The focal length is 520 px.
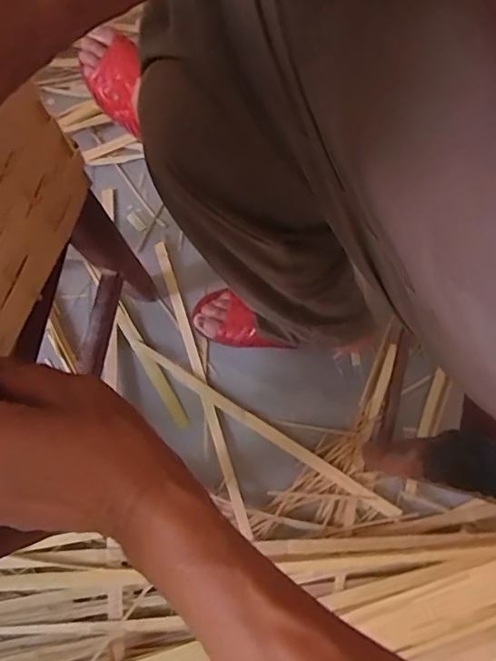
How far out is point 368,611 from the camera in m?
0.61

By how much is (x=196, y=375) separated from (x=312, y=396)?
0.16 metres

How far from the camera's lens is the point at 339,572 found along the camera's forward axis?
0.65 m

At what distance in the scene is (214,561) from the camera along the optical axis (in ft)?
0.76

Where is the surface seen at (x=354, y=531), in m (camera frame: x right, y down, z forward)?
(0.136, 0.257, 0.669)

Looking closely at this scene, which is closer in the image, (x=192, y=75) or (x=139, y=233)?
(x=192, y=75)

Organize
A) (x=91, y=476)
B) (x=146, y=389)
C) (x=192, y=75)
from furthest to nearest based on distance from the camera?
(x=146, y=389)
(x=192, y=75)
(x=91, y=476)

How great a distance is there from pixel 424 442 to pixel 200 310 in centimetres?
35.0

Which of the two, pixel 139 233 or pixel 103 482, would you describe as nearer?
pixel 103 482

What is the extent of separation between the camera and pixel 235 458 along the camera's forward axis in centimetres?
69.7

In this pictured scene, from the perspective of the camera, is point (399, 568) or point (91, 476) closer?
point (91, 476)

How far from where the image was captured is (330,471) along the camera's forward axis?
69.3cm

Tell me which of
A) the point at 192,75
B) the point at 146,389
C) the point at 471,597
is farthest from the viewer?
the point at 146,389

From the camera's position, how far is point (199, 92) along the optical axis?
32.8 cm

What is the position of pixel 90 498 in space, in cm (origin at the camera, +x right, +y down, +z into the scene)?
(-7.5, 8.0, 25.0)

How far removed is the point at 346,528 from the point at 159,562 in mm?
493

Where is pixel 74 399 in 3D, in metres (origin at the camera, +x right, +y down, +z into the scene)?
(-0.089, 0.035, 0.267)

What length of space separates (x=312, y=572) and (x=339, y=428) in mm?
183

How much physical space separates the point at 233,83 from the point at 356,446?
1.692 ft

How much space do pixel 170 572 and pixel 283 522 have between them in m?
0.47

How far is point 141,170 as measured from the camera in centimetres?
80.1

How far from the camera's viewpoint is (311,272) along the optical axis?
18.57 inches

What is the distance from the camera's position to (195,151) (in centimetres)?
33.8
